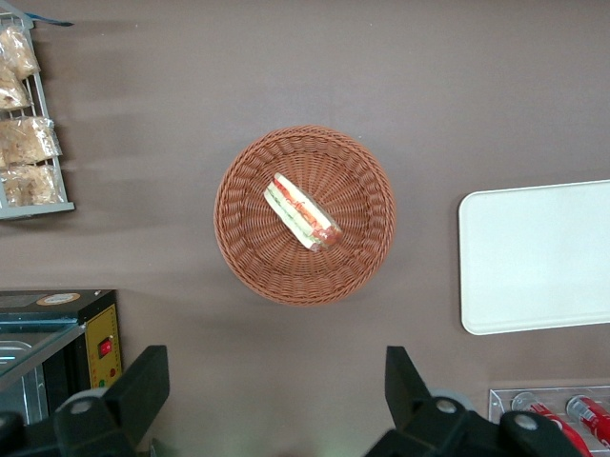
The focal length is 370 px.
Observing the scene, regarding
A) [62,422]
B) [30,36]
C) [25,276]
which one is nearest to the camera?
[62,422]

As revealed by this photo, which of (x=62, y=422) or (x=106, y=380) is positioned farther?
(x=106, y=380)

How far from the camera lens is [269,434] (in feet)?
2.23

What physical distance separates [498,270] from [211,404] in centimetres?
56.4

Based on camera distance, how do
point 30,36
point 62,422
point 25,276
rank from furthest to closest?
point 25,276 → point 30,36 → point 62,422

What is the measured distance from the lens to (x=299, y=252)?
62.1cm

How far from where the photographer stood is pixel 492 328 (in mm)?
653

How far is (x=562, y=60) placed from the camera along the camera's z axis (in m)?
0.59

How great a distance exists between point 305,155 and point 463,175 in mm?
267

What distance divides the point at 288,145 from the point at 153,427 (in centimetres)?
57.8

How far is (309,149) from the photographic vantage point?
0.58m

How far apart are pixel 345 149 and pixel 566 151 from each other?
379 mm

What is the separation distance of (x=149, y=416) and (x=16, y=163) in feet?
1.94

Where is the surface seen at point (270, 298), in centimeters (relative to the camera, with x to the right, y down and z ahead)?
(-5.8, 10.0, 57.1)

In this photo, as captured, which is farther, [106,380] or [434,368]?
[434,368]

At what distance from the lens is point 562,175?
2.033ft

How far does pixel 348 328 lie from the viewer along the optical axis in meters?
0.65

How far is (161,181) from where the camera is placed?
610 mm

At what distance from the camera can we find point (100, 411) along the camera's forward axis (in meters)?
0.10

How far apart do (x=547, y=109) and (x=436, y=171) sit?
207mm

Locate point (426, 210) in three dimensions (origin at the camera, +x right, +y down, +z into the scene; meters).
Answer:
(0.202, -0.038, 0.627)

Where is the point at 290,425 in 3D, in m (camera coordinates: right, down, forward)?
(-0.032, 0.353, 0.677)
